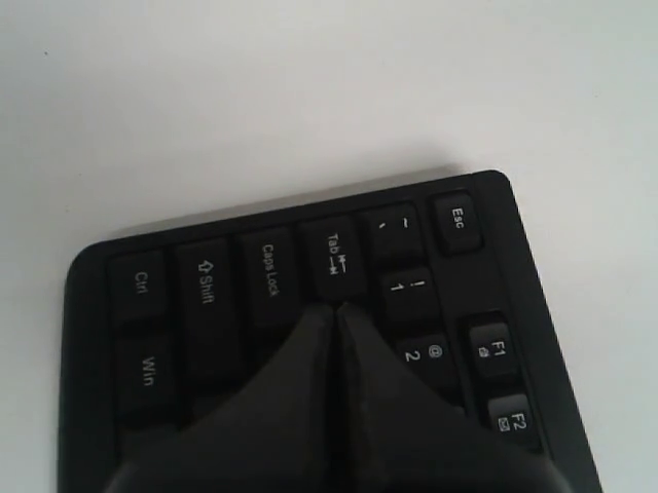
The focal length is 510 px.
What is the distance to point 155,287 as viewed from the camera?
0.482 feet

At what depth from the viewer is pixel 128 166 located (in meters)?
0.178

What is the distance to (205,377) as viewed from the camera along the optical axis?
0.139 metres

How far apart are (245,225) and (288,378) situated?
8.1 centimetres

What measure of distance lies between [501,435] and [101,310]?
116 millimetres

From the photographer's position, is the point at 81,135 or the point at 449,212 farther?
the point at 81,135

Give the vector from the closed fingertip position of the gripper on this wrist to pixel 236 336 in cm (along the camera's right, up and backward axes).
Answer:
(-2.7, 0.3, -2.2)

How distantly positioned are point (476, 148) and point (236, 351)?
10.9cm

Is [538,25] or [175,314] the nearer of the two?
[175,314]

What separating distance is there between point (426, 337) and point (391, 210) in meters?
0.039

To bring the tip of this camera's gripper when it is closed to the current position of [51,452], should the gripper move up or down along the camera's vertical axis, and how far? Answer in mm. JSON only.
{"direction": "down", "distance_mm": 34}

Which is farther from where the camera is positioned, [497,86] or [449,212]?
[497,86]

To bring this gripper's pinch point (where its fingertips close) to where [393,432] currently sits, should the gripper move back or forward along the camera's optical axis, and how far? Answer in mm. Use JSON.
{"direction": "back", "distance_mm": 57}

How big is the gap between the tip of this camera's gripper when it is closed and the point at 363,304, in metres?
0.028

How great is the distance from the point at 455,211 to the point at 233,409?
10.0cm

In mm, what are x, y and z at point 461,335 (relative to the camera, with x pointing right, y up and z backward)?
(37, -31, -142)

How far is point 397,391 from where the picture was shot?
76 millimetres

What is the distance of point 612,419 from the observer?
15.8 centimetres

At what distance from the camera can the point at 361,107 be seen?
0.612ft

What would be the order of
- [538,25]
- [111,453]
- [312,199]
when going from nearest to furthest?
[111,453] < [312,199] < [538,25]

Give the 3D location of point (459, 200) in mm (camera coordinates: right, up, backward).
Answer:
(40, 8, -153)

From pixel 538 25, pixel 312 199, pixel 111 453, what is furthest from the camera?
pixel 538 25

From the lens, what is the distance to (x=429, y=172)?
180mm

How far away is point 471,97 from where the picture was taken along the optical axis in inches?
7.42

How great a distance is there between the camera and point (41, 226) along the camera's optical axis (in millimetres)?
172

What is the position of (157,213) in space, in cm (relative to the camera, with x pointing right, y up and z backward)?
(-5.8, 0.4, -17.4)

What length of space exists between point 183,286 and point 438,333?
74mm
